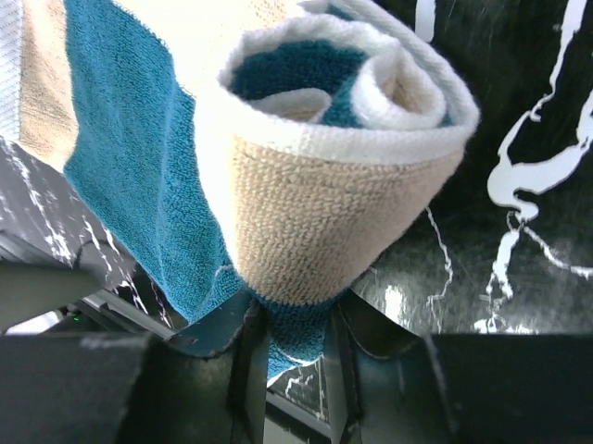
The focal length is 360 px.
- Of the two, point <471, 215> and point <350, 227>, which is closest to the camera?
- Point <350, 227>.
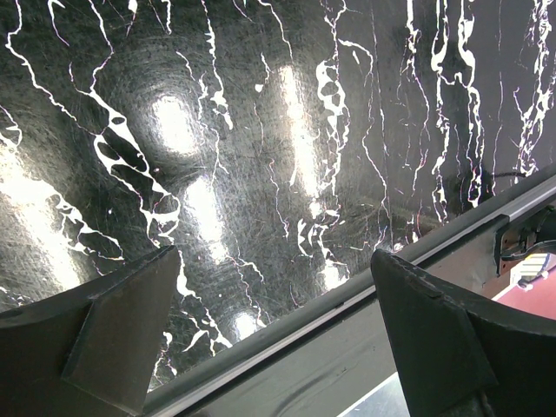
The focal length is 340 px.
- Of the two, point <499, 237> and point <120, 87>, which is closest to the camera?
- Point <120, 87>.
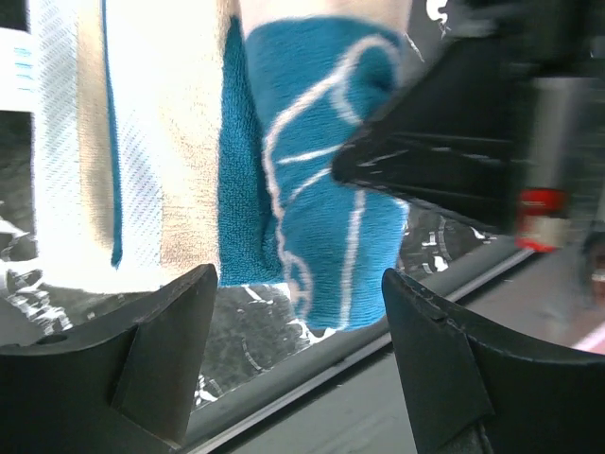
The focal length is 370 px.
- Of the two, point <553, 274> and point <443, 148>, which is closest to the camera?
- Point <443, 148>.
